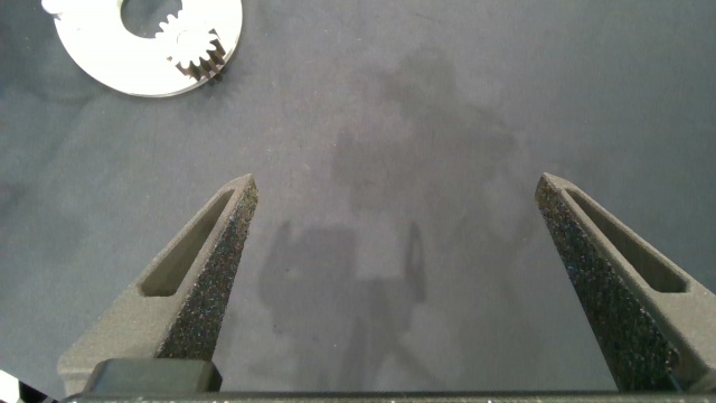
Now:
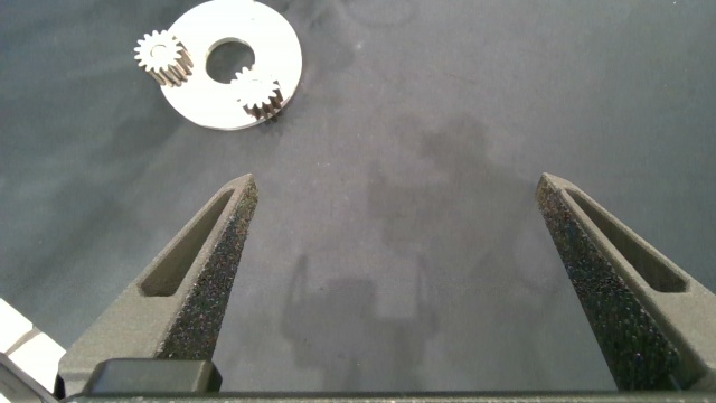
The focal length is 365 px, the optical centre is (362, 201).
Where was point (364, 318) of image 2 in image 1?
[336, 297]
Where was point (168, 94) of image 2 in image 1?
[76, 57]
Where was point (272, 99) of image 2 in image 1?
[211, 53]
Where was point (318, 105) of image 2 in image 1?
[264, 58]
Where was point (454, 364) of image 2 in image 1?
[435, 335]
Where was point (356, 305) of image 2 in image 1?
[327, 284]
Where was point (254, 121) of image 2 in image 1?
[194, 83]
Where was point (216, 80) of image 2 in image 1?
[136, 34]
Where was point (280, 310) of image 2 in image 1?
[243, 298]
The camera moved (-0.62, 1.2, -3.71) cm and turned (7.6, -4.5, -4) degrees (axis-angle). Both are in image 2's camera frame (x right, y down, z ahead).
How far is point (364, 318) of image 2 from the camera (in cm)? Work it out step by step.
Same point in image 1: (336, 297)
Lens distortion: small
Corrected for the turn = (336, 297) rotated by (-7.6, 4.5, 4) degrees = (356, 349)
Parallax in y = 349 − 318 = 31 px
Pixels from centre = 349 − 201 = 148 px
Depth = (focal length × move down − pixels from centre × move ahead) / parallax = (365 × 1.2 − 148 × (-3.71)) / 31 = (438 − (-549.08)) / 31 = 987.08 / 31 = 31.8 cm
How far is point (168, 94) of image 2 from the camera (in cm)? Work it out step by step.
Same point in image 1: (76, 57)
Lens distortion: small
Corrected for the turn = (76, 57) rotated by (-7.6, 4.5, 4) degrees = (138, 100)
Parallax in x = 138 − 168 = -30 px
Pixels from centre = 138 − 362 = -224 px
Depth = (focal length × move right − pixels from centre × move ahead) / parallax = (365 × (-0.62) − (-224) × (-3.71)) / (-30) = (-226.3 − 831.04) / (-30) = -1057.34 / (-30) = 35.2 cm
